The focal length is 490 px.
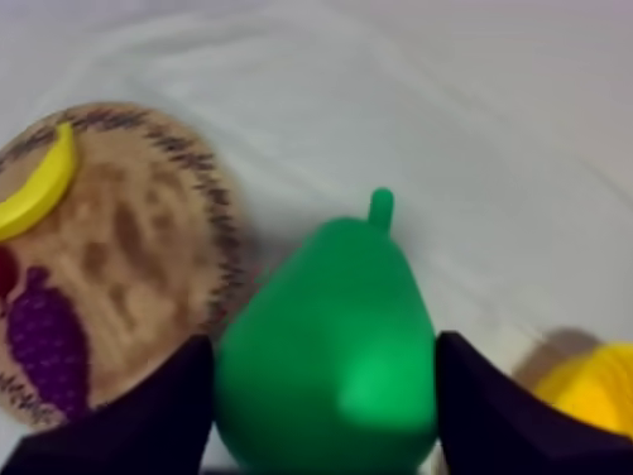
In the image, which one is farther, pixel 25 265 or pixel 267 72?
pixel 267 72

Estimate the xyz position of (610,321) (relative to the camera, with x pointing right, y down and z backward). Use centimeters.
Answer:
(29.1, 8.4, -41.8)

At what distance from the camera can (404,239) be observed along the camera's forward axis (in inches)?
16.65

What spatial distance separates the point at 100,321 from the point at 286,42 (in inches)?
12.41

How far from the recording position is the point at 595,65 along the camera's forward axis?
1.350 ft

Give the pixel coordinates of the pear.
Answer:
[329,342]

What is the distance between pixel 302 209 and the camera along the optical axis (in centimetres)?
42.3

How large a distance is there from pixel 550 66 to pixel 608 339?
278mm

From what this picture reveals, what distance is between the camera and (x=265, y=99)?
17.52 inches

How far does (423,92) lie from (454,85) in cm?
3.5

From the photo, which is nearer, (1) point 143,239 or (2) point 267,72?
(1) point 143,239

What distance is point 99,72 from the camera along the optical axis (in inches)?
17.36

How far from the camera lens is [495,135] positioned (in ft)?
1.486

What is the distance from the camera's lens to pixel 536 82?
1.428 feet

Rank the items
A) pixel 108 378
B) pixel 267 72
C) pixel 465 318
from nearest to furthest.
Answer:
pixel 108 378
pixel 465 318
pixel 267 72

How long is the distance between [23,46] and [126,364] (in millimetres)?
364

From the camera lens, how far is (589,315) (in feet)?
1.373

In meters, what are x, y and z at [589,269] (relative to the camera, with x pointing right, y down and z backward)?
(0.268, 0.032, -0.429)
